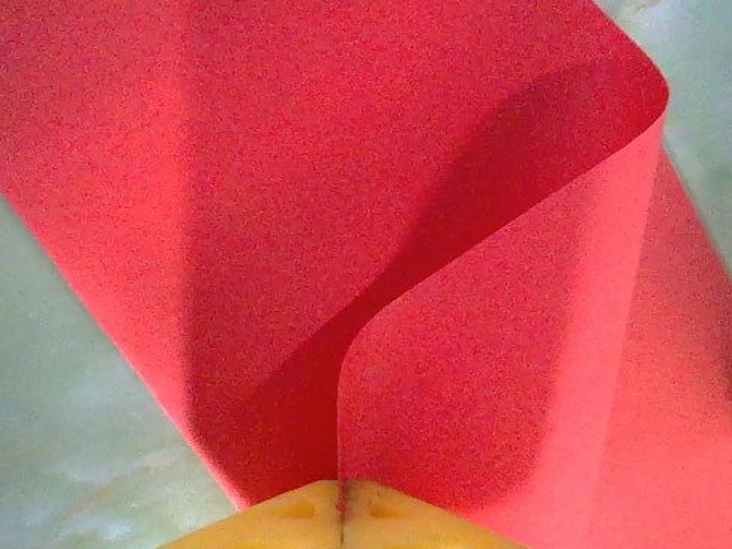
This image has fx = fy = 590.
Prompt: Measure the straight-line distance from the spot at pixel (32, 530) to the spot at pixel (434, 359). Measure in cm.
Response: About 6.6 cm.

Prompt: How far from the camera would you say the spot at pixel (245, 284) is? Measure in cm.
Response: About 8.9 cm.

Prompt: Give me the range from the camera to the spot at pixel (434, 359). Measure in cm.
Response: About 9.7 cm.

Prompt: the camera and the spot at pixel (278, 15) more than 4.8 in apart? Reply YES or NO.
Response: NO.

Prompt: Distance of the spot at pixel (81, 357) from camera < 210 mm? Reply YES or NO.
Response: YES.

